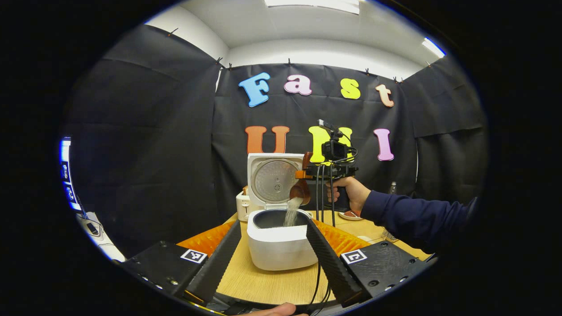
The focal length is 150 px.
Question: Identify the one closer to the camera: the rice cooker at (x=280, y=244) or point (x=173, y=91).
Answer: the rice cooker at (x=280, y=244)

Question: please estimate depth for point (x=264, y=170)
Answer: about 0.522 m

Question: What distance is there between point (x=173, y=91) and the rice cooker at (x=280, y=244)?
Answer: about 0.989 m

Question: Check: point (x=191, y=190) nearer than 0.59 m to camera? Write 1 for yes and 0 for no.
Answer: 0

